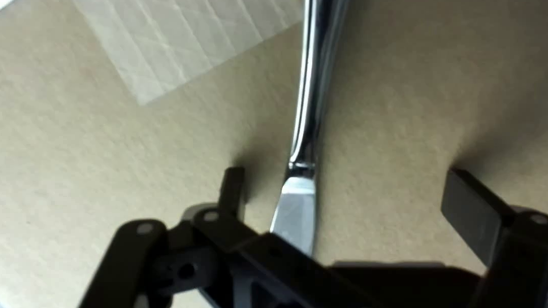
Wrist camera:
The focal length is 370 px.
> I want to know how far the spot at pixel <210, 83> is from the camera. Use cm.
15cm
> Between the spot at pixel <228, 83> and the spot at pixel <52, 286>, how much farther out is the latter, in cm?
4cm
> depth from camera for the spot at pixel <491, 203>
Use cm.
13cm
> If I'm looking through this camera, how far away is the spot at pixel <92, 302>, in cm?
8cm
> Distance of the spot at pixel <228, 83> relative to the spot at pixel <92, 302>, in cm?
9cm
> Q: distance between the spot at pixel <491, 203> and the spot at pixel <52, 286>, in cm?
19cm
